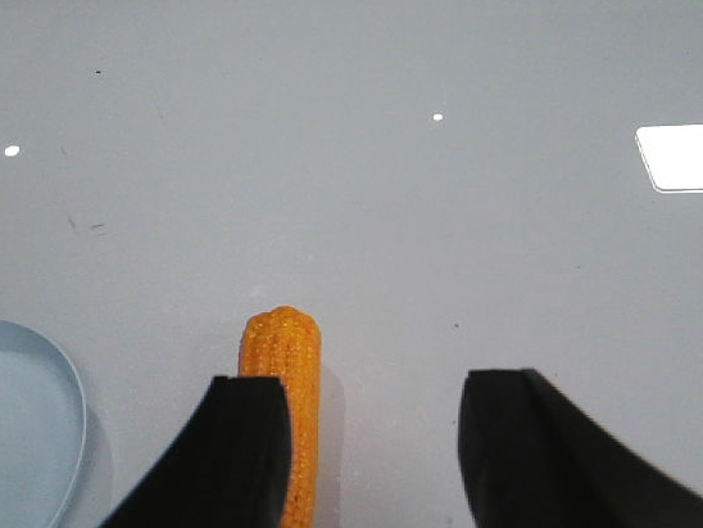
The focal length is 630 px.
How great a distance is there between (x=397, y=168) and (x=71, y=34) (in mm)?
418

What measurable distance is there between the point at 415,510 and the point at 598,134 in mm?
335

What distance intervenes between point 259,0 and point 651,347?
543mm

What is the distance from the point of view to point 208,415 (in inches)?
3.98

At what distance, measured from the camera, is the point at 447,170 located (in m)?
0.49

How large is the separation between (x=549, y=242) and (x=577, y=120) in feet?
0.47

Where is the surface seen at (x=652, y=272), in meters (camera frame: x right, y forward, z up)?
(0.196, 0.412, -0.006)

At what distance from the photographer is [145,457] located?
14.19 inches

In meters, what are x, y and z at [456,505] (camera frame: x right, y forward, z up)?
(0.054, 0.328, -0.123)

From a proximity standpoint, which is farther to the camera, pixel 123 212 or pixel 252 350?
pixel 123 212

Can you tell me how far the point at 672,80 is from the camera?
21.40 inches

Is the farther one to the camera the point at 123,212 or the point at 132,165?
the point at 132,165

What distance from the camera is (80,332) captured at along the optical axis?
0.42 metres

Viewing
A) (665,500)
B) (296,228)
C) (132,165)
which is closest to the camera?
(665,500)

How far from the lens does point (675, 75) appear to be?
549 millimetres

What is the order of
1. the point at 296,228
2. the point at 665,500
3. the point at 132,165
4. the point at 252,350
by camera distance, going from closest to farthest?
the point at 665,500, the point at 252,350, the point at 296,228, the point at 132,165

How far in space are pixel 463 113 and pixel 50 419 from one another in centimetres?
38.5

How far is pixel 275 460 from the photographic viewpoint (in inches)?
3.92

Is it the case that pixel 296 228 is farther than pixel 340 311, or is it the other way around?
pixel 296 228

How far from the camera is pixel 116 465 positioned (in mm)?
359

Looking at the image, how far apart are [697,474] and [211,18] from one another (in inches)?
23.92

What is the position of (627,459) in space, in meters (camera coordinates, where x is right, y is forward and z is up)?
(0.037, 0.085, -0.026)

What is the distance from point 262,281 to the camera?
1.432 ft
